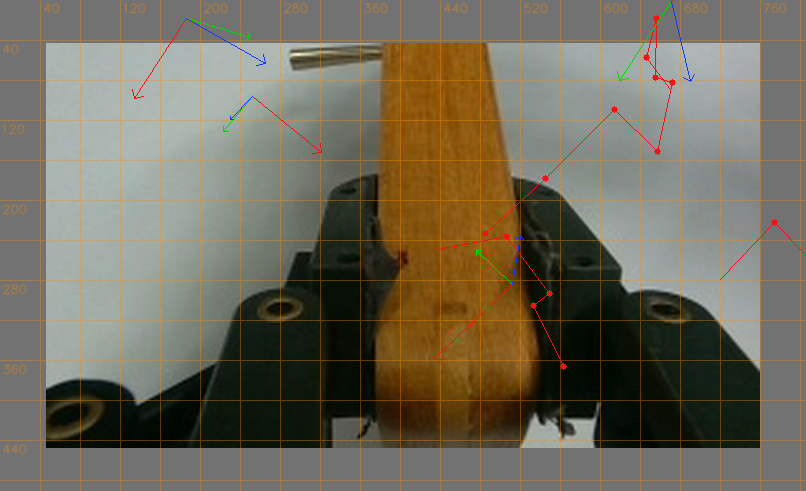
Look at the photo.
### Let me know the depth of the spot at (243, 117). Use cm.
24.6

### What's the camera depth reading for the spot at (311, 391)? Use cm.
6.0

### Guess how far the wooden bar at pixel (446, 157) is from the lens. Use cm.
8.9

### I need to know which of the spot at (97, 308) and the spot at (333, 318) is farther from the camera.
spot at (97, 308)

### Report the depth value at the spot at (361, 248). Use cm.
8.1

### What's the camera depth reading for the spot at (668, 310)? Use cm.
7.5

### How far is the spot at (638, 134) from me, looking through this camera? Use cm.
29.0

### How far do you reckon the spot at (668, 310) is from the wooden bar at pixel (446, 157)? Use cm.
3.9

